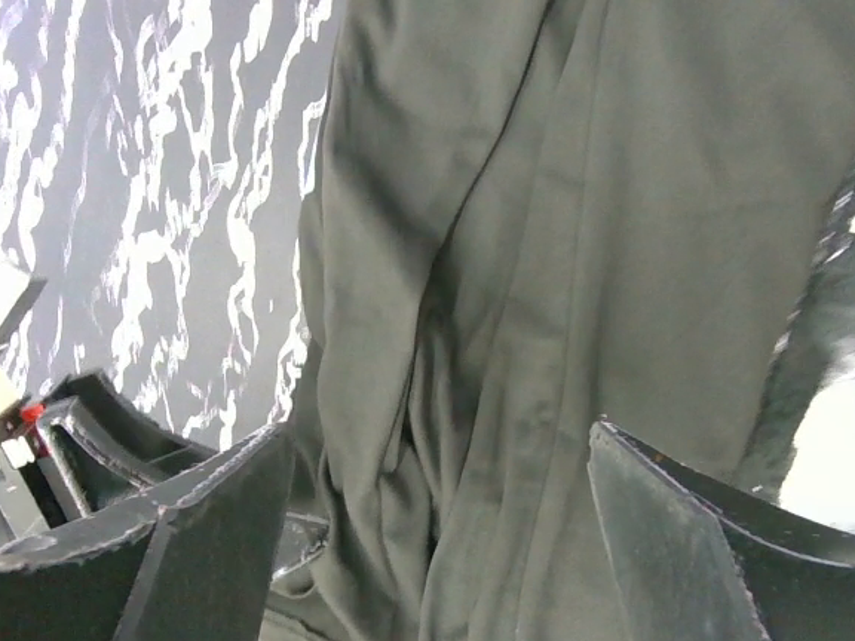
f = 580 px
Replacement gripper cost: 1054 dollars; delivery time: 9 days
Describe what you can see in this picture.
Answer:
A dull grey-green piece of cloth with long folds lies on a shiny surface, with two dark, worn gripper fingers reaching in from the bottom.
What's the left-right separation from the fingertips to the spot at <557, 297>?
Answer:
50 mm to the right
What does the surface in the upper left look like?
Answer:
It is a grey, shiny surface with wavy white streaks of reflected light.
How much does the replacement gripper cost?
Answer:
The replacement gripper costs 1054 dollars.
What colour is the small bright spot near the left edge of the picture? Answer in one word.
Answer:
Red
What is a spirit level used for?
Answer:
Checking whether a surface is level
